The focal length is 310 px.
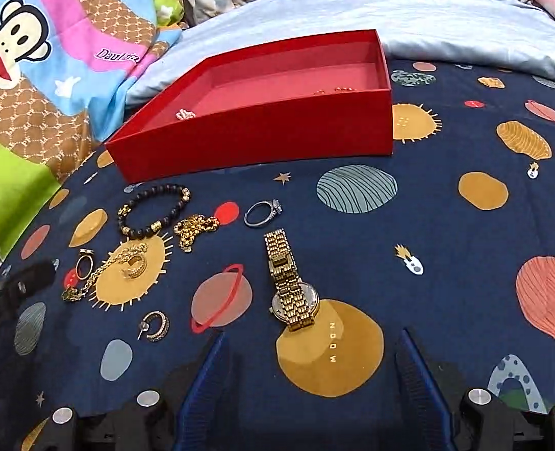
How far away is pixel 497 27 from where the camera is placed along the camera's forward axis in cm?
39.8

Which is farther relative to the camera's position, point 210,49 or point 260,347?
point 210,49

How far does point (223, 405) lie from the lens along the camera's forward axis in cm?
12.0

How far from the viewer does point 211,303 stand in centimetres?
16.1

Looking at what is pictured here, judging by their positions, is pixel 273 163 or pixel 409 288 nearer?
pixel 409 288

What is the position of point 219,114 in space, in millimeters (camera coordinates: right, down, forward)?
(-41, -78, 209)

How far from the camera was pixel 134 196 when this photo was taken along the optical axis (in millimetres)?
263

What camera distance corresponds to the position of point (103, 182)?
12.50 inches

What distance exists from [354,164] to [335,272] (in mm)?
89

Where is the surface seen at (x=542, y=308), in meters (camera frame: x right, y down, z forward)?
(0.123, 0.036, 0.105)

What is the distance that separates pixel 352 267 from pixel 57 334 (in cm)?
20.5

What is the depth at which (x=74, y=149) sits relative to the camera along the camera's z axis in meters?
0.410

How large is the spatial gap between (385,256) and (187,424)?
0.120m

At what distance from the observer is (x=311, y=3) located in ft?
2.592

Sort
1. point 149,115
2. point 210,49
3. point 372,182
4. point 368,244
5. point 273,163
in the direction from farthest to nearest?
point 210,49, point 149,115, point 273,163, point 372,182, point 368,244

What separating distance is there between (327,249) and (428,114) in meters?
0.170

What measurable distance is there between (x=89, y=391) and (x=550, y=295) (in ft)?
0.821

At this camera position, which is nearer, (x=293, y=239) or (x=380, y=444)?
(x=380, y=444)

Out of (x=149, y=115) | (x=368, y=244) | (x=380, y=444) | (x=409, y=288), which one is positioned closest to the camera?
(x=380, y=444)

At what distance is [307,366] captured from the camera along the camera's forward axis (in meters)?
0.124

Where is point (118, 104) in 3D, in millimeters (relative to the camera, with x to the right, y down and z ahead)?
(-280, -215, 475)

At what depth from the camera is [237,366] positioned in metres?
0.132

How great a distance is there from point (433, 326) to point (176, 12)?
44.75 inches
